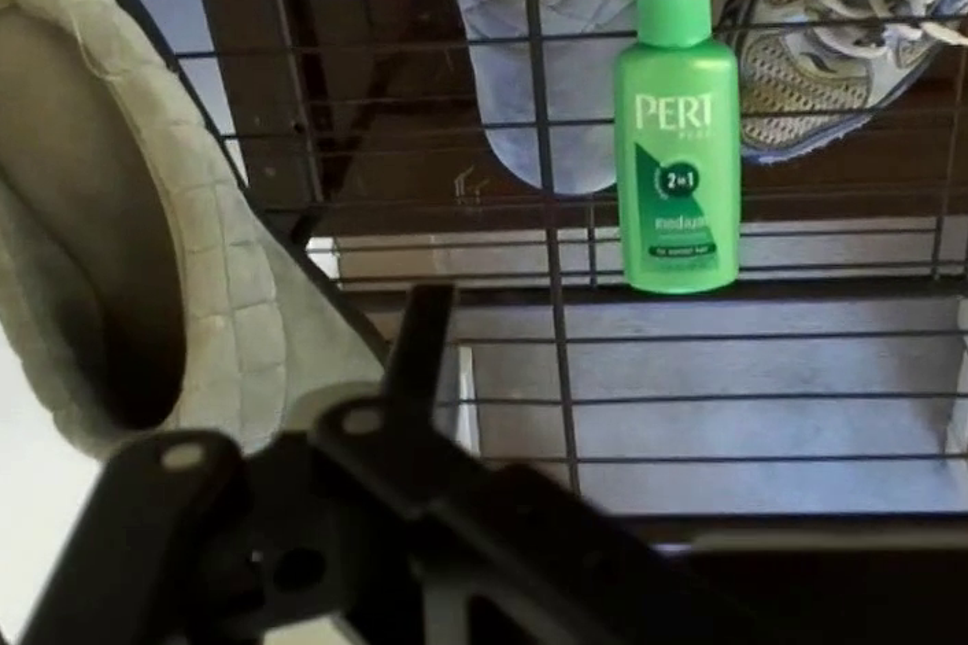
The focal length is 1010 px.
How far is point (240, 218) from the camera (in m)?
0.313
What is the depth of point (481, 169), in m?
0.706
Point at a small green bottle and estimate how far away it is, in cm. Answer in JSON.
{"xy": [680, 192], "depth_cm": 31.4}
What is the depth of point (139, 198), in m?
0.327
